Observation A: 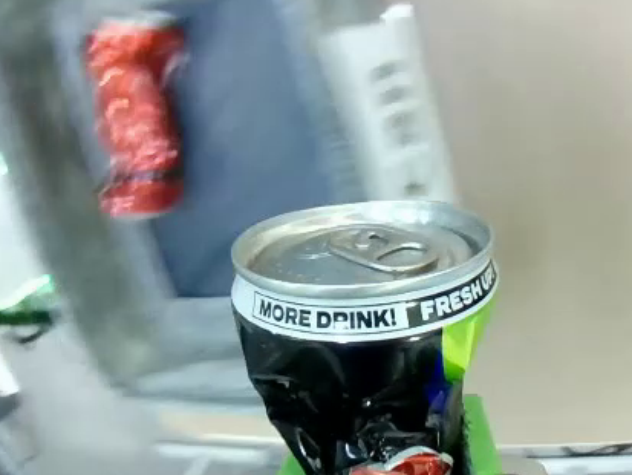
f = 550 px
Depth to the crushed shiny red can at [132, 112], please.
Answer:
The camera is 31.4 centimeters from the crushed shiny red can at [132, 112].
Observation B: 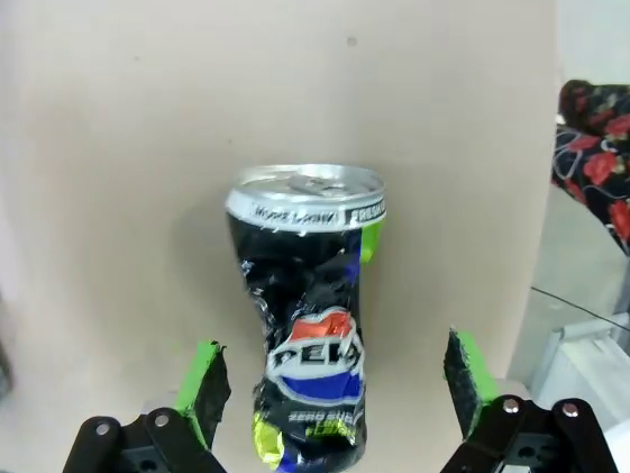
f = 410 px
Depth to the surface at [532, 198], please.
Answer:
The depth is 17.2 centimeters.
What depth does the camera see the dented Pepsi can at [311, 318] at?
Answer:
It's roughly 13.4 centimeters from the lens.
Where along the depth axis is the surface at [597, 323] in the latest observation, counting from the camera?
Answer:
It's roughly 123.0 centimeters from the lens.
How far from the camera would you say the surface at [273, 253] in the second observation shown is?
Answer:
Estimated at 12.2 centimeters.
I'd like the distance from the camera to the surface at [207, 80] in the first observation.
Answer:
I'd say 32.8 centimeters.
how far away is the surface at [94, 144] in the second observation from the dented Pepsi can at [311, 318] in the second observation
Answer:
~11.8 centimeters
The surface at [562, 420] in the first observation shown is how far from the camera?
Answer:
The depth is 34.9 centimeters.
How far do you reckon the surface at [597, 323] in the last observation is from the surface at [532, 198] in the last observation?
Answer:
145.7 centimeters or so.
